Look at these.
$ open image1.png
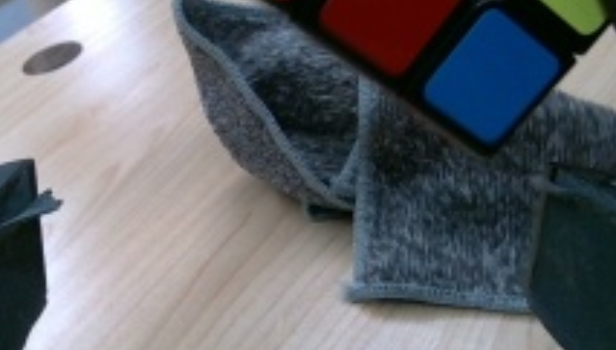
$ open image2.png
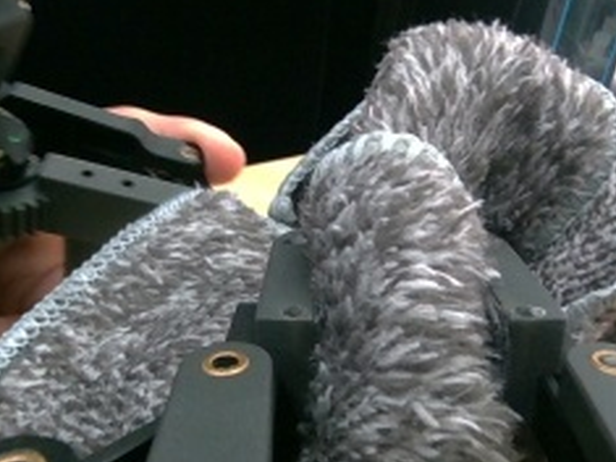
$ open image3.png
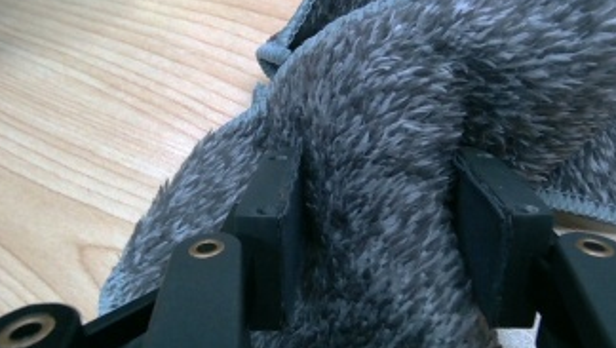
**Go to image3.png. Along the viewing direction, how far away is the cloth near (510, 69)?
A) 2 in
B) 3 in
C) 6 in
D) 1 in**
B) 3 in

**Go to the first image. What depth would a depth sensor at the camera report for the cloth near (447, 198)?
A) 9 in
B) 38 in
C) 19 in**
A) 9 in

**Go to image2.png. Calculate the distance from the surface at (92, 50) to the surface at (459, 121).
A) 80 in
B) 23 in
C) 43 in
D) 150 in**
C) 43 in

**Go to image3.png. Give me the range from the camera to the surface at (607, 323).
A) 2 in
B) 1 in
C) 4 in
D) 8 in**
A) 2 in

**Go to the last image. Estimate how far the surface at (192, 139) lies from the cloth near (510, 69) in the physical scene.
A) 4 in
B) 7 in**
A) 4 in

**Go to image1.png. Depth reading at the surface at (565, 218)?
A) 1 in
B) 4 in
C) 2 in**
B) 4 in

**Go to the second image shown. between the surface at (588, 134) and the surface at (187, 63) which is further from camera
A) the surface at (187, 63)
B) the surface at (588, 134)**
A) the surface at (187, 63)

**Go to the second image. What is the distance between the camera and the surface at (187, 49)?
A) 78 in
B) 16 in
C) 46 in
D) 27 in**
C) 46 in

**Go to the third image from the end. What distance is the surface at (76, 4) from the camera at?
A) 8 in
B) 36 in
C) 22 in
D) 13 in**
C) 22 in

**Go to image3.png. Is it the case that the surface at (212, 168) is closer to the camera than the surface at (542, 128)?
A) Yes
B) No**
B) No

